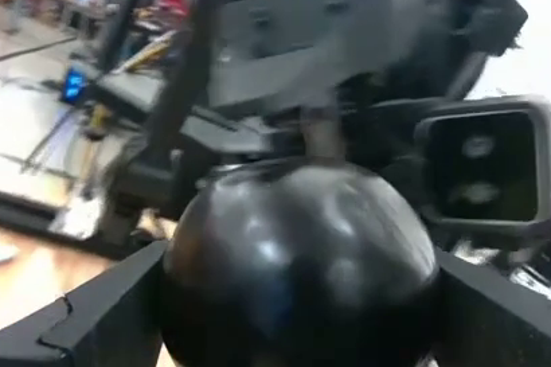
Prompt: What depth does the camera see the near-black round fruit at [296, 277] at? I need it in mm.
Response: 75

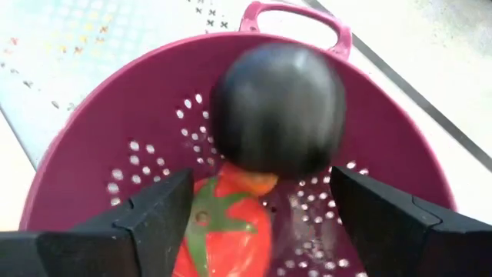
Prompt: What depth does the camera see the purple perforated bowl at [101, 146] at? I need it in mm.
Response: 105

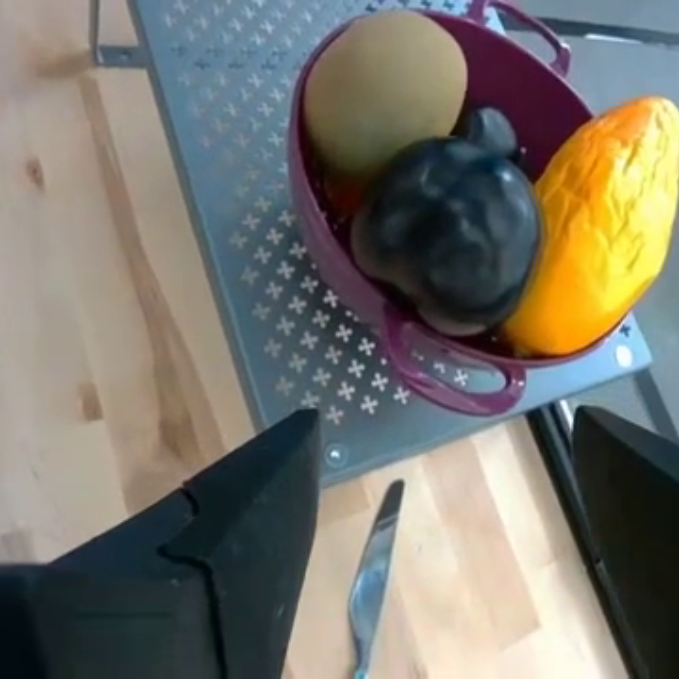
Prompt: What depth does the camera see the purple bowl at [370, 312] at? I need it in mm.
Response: 197

